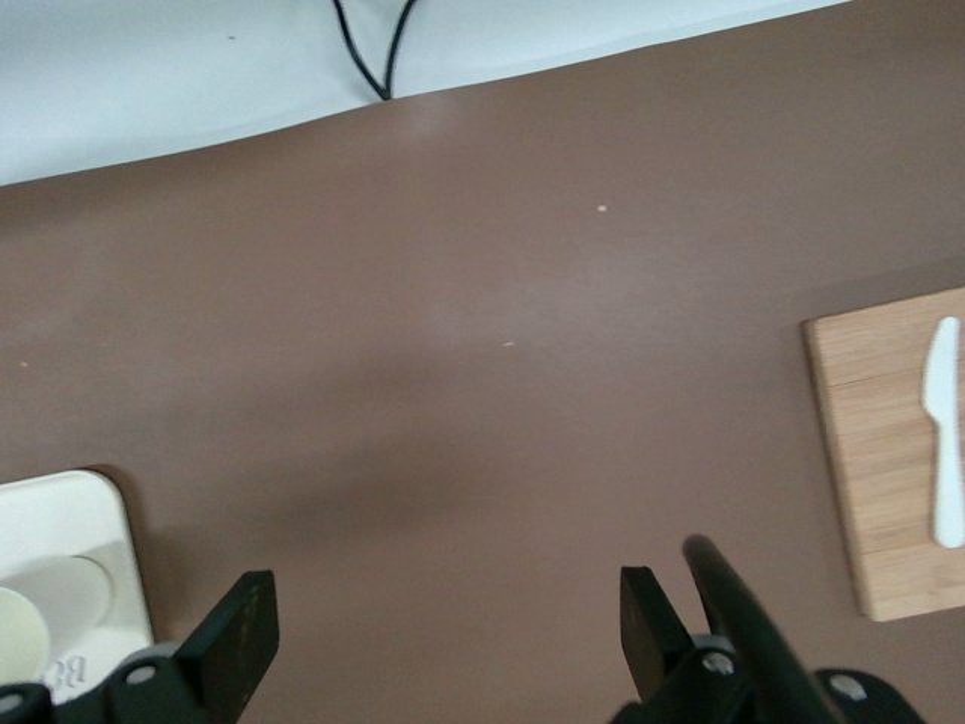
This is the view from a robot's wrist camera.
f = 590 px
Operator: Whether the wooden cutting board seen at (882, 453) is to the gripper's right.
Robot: yes
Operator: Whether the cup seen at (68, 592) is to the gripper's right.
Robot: no
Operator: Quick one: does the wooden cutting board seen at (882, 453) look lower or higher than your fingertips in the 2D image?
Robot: higher
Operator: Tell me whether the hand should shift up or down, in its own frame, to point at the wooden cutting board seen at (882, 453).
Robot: down
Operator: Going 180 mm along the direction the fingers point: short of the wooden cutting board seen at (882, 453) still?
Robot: yes
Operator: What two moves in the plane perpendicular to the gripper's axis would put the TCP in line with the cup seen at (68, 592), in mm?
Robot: left 310 mm, down 149 mm
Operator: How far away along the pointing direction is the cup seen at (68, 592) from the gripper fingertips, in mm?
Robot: 271 mm
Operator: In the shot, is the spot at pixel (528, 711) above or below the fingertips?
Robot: below
